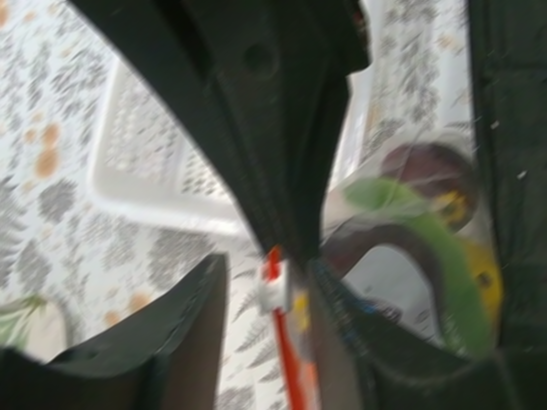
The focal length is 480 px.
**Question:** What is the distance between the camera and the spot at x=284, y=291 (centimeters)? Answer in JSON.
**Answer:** {"estimate_cm": 14.5}

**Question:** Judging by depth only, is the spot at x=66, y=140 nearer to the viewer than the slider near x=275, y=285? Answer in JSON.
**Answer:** {"estimate": false}

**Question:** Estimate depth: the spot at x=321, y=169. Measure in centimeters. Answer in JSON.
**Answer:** {"estimate_cm": 17.3}

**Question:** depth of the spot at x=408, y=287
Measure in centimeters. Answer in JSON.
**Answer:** {"estimate_cm": 18.5}

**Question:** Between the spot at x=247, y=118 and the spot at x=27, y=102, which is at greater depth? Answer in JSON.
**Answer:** {"estimate": "spot at x=27, y=102"}

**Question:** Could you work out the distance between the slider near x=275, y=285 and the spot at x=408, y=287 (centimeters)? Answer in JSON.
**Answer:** {"estimate_cm": 6.5}

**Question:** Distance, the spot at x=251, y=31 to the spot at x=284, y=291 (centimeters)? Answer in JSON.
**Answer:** {"estimate_cm": 7.4}

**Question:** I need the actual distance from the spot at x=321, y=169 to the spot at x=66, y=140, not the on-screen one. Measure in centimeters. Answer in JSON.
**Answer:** {"estimate_cm": 54.1}

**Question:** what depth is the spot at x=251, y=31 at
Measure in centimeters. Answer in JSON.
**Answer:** {"estimate_cm": 12.1}

